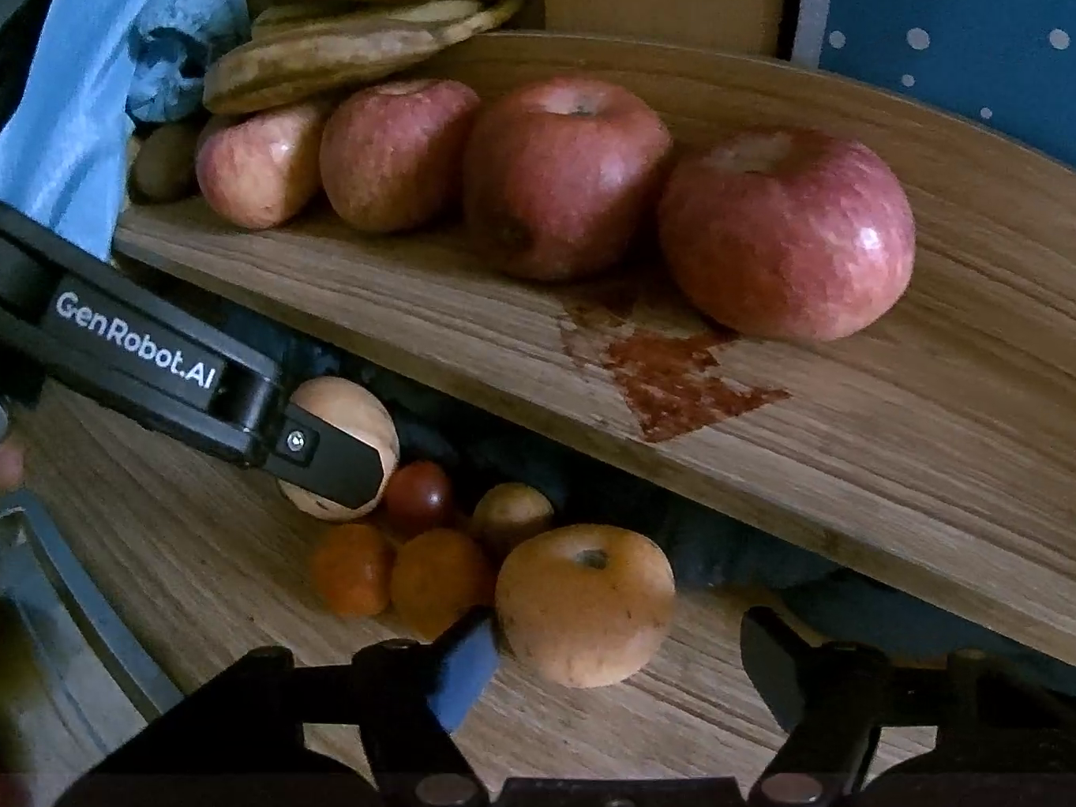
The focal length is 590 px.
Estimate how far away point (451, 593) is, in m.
0.156
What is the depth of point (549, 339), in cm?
15.9
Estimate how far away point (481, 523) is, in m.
0.171
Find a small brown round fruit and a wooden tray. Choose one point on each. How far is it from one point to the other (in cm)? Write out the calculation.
Small brown round fruit: pixel (584, 597), depth ~ 14.2 cm
Wooden tray: pixel (1028, 451), depth ~ 13.7 cm
Gap in the image plane ~ 12.8 cm
Depth gap = 14.2 - 13.7 = 0.5 cm
Total distance = sqrt(gap in the image plane**2 + depth gap**2) = sqrt(12.8**2 + 0.5**2) = 12.8 cm
